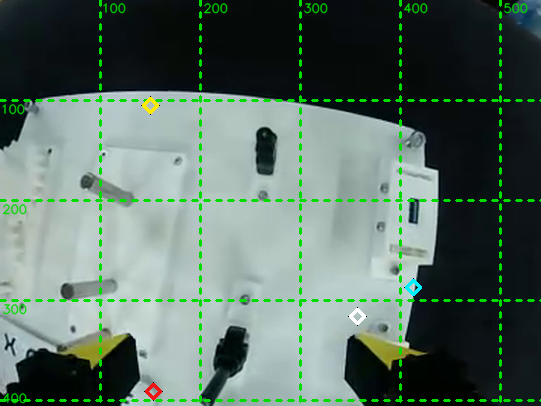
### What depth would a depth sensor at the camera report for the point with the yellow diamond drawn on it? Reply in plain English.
The depth is 17.4 cm.

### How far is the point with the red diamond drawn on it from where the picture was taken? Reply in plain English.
I'd say 13.7 cm.

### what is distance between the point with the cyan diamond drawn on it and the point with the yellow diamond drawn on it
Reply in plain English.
approx 19.3 cm

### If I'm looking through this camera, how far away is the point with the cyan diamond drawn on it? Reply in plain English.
14.8 cm.

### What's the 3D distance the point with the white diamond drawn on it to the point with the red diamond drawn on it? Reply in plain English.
approx 12.5 cm

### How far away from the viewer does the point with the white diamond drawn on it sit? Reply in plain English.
Maybe 14.6 cm.

